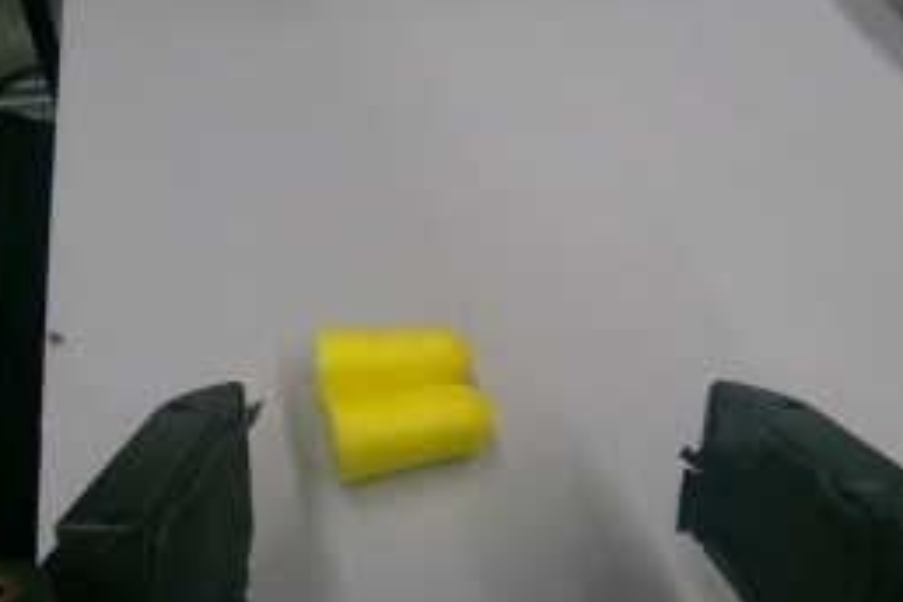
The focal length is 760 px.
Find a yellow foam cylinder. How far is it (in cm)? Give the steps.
Pixel: (400, 428)
Edges: (334, 440), (488, 406)
Apparent size = √((488 − 334)² + (440 − 406)²) = 158 px
True size ≈ 2.4 cm
Depth = focal length × true size ÷ apparent size = 760 × 2.4 ÷ 158 = 11.5 cm
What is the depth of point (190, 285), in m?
0.134
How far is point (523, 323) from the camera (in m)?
0.133
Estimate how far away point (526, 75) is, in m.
0.173
